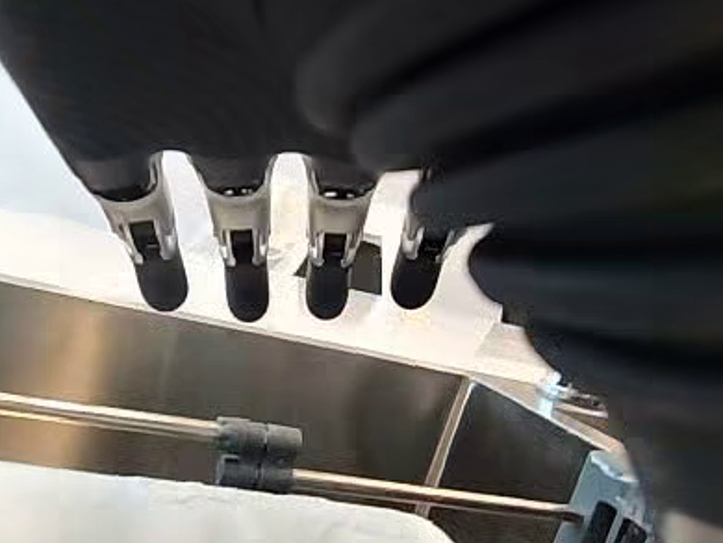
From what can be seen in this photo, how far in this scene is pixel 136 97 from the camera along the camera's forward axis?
81mm

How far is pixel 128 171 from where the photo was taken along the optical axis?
106 millimetres

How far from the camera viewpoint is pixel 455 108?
0.058 meters

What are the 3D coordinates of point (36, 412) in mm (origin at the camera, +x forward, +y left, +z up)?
(148, 91, -39)

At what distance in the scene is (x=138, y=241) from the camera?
0.153 metres

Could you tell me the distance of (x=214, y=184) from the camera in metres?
0.125

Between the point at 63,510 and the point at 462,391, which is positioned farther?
the point at 462,391

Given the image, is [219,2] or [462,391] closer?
[219,2]

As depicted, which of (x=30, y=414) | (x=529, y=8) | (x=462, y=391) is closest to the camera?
(x=529, y=8)

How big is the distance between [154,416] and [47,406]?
1.18 inches

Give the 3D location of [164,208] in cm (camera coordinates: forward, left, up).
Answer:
(14.5, 5.2, 1.6)

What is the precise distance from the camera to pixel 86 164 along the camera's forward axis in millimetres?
100

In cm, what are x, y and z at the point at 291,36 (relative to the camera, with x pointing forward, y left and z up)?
(6.5, 0.8, 2.6)

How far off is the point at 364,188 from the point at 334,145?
0.047 metres

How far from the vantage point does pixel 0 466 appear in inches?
3.72

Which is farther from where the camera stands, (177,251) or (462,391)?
(462,391)

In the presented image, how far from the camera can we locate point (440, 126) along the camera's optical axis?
6.0 cm

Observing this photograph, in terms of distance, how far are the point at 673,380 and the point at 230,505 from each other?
74mm

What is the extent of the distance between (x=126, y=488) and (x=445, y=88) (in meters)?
0.088

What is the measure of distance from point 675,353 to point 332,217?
0.359ft

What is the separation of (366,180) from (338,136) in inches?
1.87

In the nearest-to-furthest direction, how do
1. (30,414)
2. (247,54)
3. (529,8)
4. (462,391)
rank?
(529,8) → (247,54) → (30,414) → (462,391)

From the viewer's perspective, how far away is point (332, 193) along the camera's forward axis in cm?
14.4
